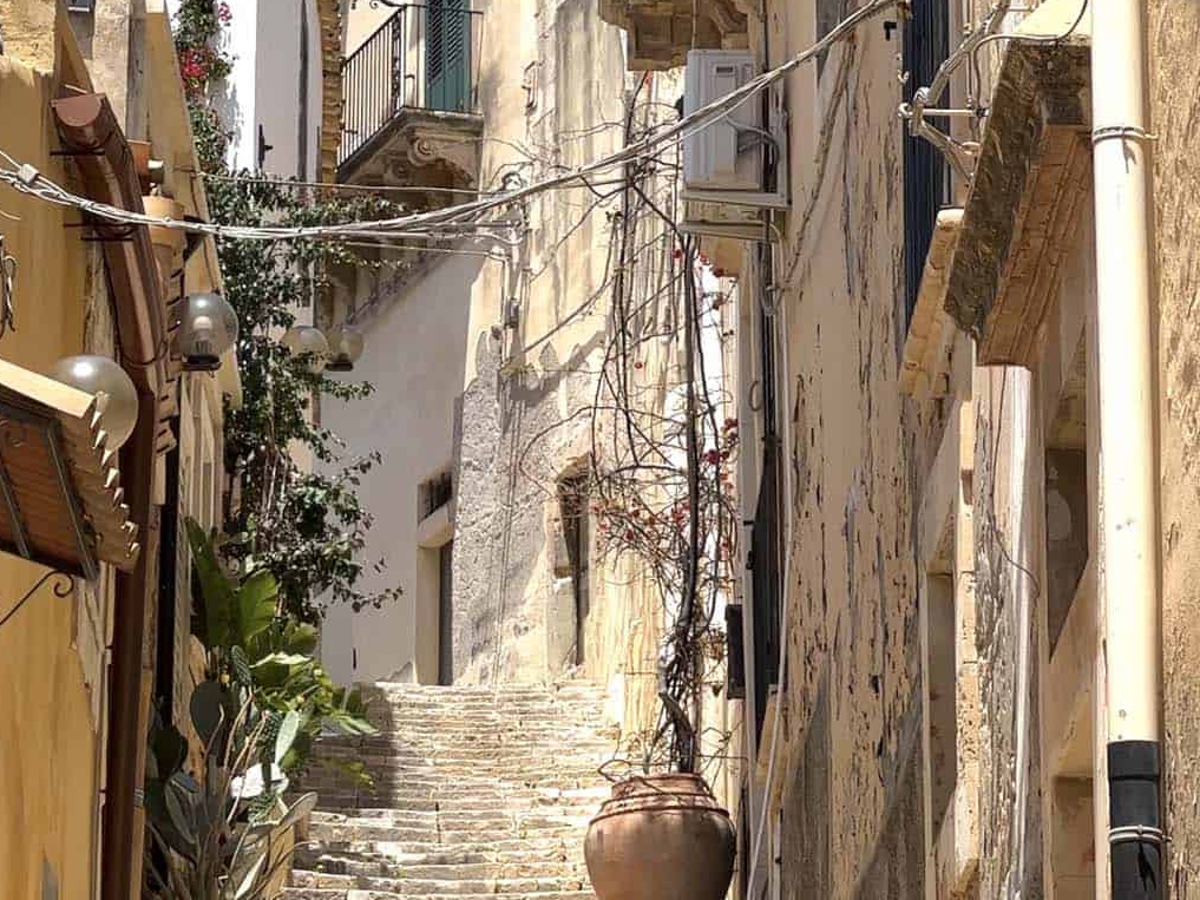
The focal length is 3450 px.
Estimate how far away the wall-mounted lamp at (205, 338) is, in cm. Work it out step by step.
Edge pixels: (209, 292), (209, 373)
Actual span ≈ 30.4 cm
Span in the image = 373 - 292 = 81 px
Distance = focal length * actual span / span in the image = 3450 * 30.4 / 81 = 1294.8 cm
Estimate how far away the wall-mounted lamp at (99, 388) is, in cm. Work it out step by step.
Edge pixels: (60, 361), (125, 446)
Actual span ≈ 29.8 cm
Span in the image = sqrt((125 - 60)^2 + (446 - 361)^2) = 107 px
Distance = focal length * actual span / span in the image = 3450 * 29.8 / 107 = 960.8 cm
